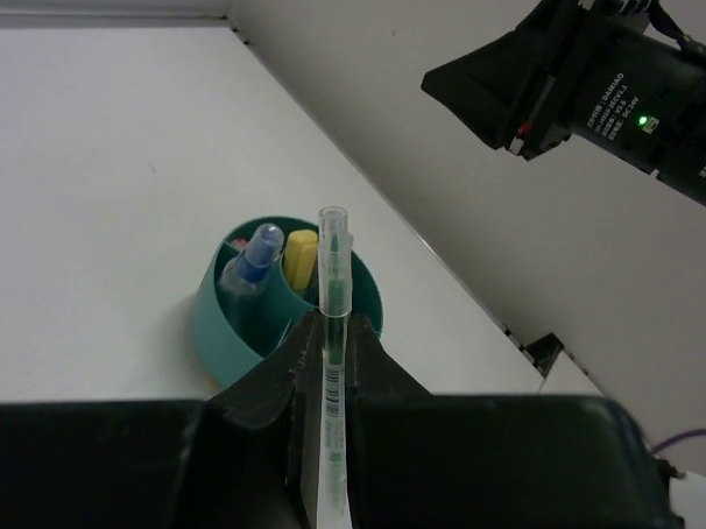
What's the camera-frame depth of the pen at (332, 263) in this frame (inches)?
That's 5.8in.
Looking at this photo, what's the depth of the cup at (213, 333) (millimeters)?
330mm or so.
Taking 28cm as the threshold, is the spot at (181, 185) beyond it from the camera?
Yes.
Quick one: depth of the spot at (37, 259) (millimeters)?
It's roughly 367mm from the lens.
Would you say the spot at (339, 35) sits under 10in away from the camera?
No.
